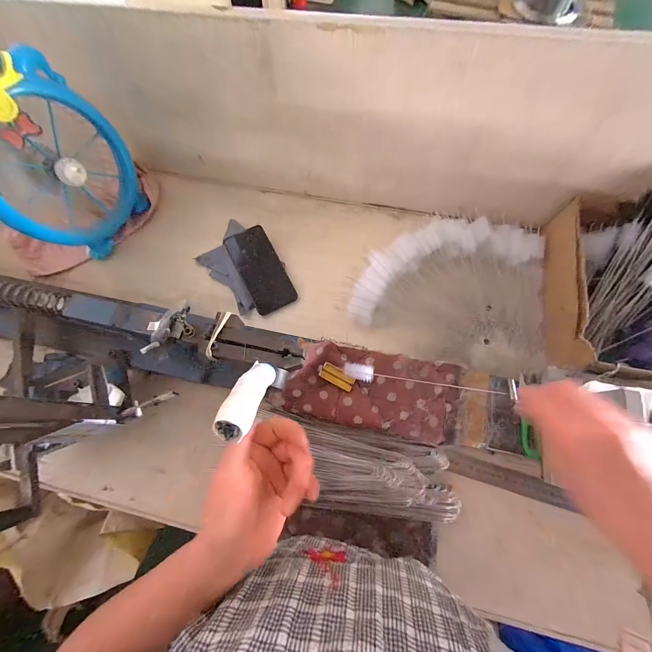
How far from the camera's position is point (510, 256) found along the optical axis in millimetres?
479

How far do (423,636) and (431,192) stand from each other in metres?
0.594

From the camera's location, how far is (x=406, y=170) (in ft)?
1.624

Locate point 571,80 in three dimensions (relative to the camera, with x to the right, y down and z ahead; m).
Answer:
(0.315, -0.315, 0.361)

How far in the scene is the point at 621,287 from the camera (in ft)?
1.385

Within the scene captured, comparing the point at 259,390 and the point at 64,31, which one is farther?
the point at 64,31

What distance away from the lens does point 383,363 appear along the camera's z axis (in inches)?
15.76

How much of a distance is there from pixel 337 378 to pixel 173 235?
438 mm

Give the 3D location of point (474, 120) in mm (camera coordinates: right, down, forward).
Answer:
(219, -303, 414)

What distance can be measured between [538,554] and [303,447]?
40.3 cm

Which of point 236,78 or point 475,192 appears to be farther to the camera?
point 475,192

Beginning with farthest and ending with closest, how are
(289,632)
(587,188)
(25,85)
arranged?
(587,188) → (25,85) → (289,632)

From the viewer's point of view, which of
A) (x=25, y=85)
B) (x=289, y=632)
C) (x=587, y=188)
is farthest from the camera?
(x=587, y=188)

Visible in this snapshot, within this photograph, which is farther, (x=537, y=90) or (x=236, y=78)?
(x=236, y=78)

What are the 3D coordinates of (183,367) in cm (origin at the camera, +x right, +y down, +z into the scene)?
(-20.4, 5.9, 40.2)

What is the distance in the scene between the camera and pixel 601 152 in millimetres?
405

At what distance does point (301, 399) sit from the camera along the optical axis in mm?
402

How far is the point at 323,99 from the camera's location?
1.327ft

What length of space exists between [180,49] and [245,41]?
0.122 meters

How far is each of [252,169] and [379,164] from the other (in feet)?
0.862

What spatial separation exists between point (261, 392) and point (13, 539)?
53.3 cm

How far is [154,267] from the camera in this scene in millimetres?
556

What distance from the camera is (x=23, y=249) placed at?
21.20 inches
